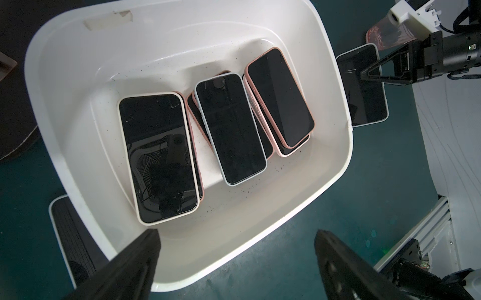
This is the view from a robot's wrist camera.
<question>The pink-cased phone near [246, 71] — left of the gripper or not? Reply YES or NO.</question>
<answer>NO</answer>
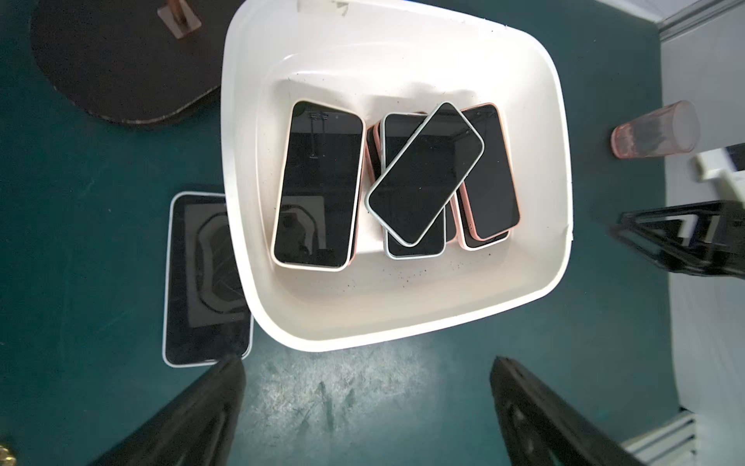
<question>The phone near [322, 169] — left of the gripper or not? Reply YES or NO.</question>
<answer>YES</answer>
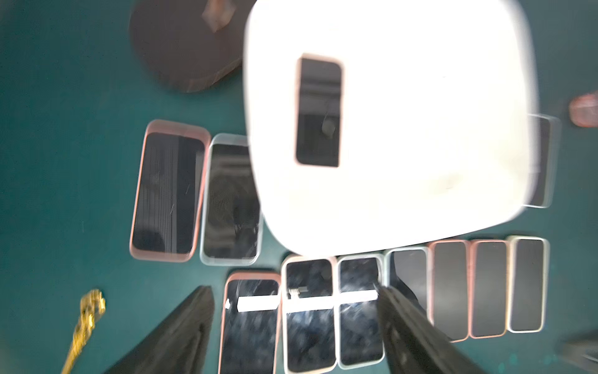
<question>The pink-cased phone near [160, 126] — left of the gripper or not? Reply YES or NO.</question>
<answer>YES</answer>
